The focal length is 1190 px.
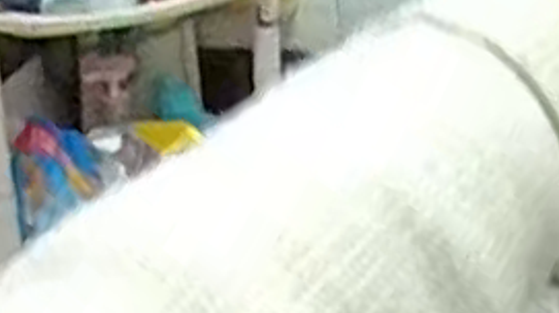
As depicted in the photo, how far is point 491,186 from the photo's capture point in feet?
0.915

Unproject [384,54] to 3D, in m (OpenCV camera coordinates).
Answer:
(0.026, -0.026, 0.303)

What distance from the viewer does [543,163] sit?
0.972 feet

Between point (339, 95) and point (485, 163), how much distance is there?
0.123ft

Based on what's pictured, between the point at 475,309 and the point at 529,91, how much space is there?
0.063 m

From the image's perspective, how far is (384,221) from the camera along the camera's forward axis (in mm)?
250

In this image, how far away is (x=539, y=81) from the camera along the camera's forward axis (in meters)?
0.302

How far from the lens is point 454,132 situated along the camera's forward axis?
28.3 centimetres

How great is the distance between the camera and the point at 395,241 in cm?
25.1

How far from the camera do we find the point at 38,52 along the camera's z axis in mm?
1246

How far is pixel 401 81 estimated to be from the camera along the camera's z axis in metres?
0.295

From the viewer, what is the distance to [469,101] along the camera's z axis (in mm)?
293

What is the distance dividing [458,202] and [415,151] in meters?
0.015

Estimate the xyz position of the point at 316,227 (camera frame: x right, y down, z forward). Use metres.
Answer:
(0.007, 0.014, 0.242)

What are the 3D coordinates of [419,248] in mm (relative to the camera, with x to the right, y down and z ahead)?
(29, 19, 257)

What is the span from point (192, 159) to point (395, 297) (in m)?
0.053
